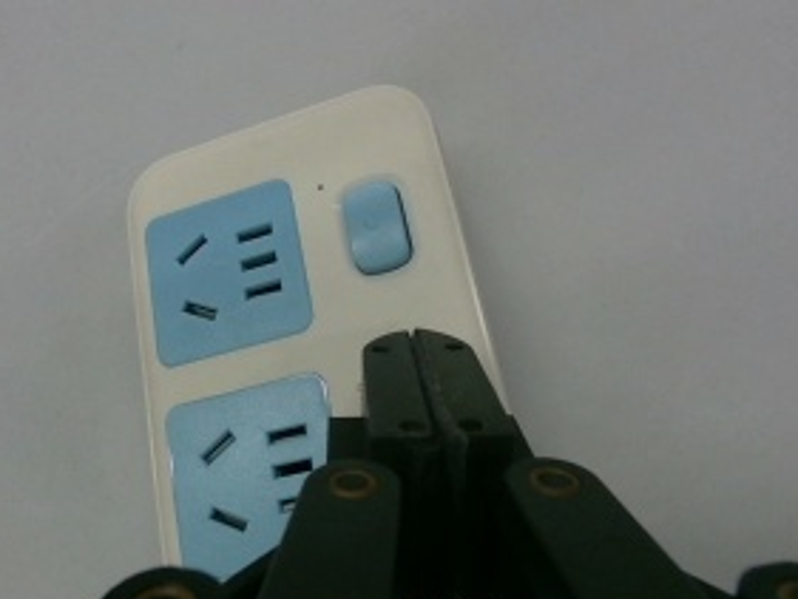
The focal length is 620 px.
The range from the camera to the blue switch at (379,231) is 0.118 m.
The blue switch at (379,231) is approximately 0.012 m in width.
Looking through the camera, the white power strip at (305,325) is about 0.119 m away.
